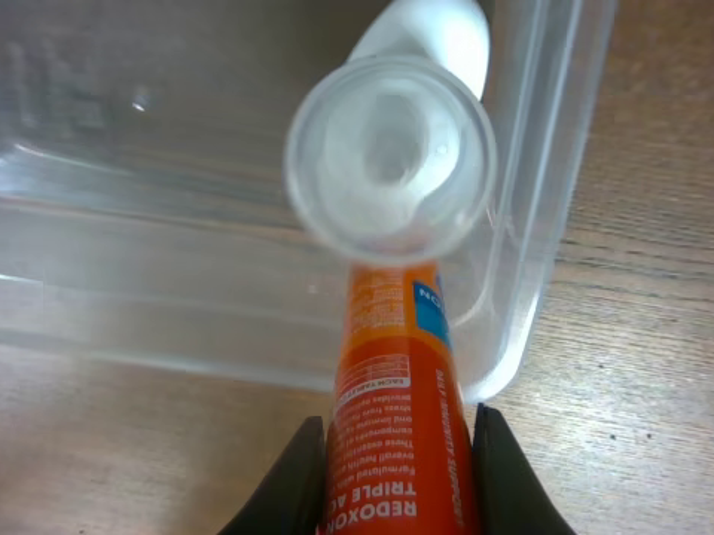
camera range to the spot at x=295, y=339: 25.7cm
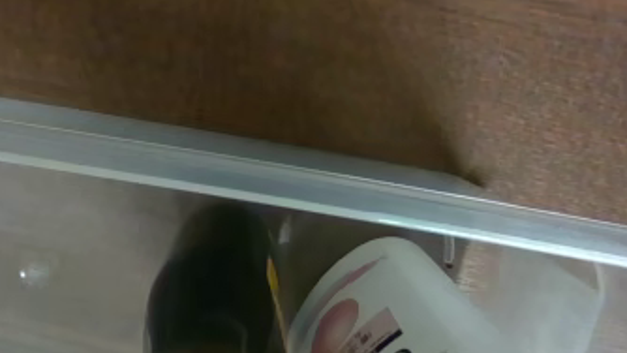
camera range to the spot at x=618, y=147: 21.8cm
